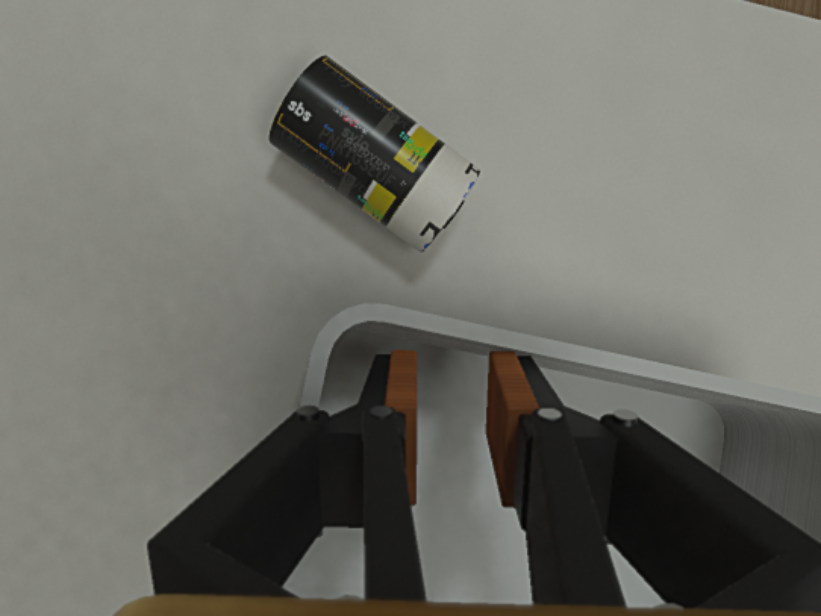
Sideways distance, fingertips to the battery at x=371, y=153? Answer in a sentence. Measured left/right from the fingertips, the battery at x=371, y=153 sits 2.4 cm left.
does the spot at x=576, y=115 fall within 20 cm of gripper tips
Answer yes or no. yes
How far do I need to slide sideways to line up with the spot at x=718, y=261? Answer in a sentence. Taken left-right from the claw, the spot at x=718, y=261 is located 10.4 cm right.
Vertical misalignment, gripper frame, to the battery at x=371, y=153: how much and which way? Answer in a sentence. The up/down offset of the battery at x=371, y=153 from the tool axis, in the gripper frame, is 6.3 cm up.
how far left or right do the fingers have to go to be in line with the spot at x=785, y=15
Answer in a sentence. Relative to the jaws, the side-to-side position of the spot at x=785, y=15 is 13.6 cm right.
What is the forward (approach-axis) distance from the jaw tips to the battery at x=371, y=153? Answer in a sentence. The approach-axis offset between the TCP and the battery at x=371, y=153 is 3.2 cm.
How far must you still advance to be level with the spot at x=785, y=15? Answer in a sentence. Looking down the gripper's axis, the fingertips are behind the spot at x=785, y=15 by 11.8 cm.
